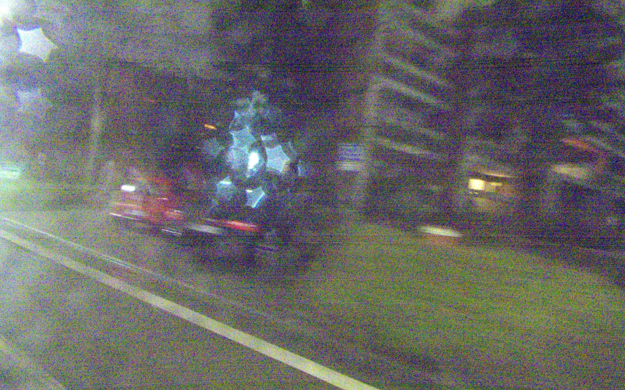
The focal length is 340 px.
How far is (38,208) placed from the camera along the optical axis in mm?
11361

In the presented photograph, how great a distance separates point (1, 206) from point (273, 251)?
922cm

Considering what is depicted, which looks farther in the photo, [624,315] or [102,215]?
[102,215]

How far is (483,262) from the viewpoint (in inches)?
196

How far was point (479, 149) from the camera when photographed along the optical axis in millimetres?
18092

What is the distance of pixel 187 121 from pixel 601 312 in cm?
1856

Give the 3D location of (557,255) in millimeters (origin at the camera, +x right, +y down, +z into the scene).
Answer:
(6605, 1559, 9197)

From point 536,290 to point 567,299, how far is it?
0.80 m

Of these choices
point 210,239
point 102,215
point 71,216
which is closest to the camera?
point 210,239

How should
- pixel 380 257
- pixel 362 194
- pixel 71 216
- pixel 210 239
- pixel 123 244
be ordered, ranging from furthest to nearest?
pixel 362 194 → pixel 71 216 → pixel 123 244 → pixel 210 239 → pixel 380 257

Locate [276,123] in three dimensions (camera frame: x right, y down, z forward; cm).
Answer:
(-168, -324, 1613)

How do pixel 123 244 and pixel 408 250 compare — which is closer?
pixel 408 250

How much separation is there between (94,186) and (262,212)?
1173 cm

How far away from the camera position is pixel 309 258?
8.61 m

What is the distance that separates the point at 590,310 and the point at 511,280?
4.77 feet

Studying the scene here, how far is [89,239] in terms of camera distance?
787 cm

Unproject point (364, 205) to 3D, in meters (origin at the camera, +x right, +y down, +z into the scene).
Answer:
(2.46, 0.49, 16.06)

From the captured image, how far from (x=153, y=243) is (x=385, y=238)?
18.9 ft

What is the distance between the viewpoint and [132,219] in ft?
29.9

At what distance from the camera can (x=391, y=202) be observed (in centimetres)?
1384

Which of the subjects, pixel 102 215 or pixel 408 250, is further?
pixel 102 215

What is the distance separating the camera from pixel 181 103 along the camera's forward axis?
18747 mm

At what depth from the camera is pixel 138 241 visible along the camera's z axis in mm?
8582
